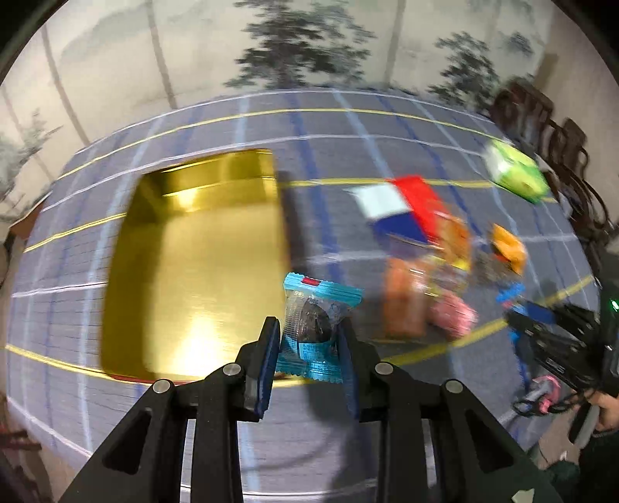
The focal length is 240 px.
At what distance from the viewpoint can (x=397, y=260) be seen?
0.203 meters

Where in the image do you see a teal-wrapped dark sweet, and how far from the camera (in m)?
(312, 306), 0.115 m

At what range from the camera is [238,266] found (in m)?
0.231

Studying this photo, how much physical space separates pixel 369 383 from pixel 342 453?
136 millimetres

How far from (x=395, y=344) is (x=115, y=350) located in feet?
0.847

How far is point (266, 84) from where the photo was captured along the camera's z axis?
76.2 cm

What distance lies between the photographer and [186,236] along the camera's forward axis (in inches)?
9.70

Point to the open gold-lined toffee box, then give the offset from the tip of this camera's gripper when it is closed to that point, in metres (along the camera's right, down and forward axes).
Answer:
(194, 252), offset (-0.124, -0.046, 0.107)

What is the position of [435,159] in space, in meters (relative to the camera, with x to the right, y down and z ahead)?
(0.212, -0.173, 0.332)

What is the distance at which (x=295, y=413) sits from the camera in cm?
16.7

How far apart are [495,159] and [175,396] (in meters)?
0.526

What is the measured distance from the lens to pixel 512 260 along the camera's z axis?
8.13 inches

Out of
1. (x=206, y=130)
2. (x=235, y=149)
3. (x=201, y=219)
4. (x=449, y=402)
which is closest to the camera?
(x=449, y=402)

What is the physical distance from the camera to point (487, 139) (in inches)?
16.27

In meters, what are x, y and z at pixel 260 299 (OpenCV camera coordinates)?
(-0.044, 0.034, 0.216)

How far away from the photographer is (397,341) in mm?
197

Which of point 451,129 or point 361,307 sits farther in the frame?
point 451,129

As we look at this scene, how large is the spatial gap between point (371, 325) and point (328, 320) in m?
0.109
